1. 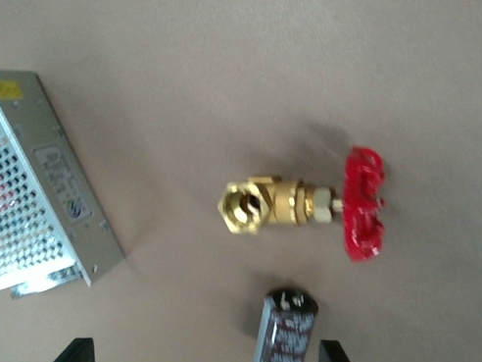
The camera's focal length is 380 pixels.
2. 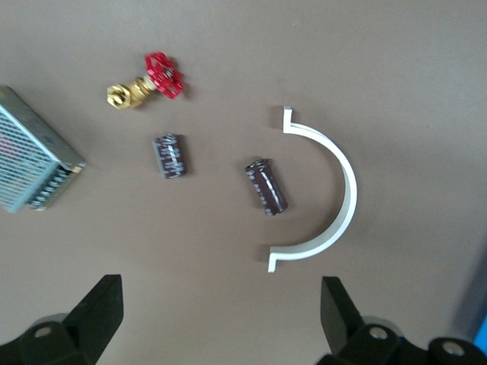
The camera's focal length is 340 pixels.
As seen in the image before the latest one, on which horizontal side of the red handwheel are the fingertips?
left
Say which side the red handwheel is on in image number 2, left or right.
left
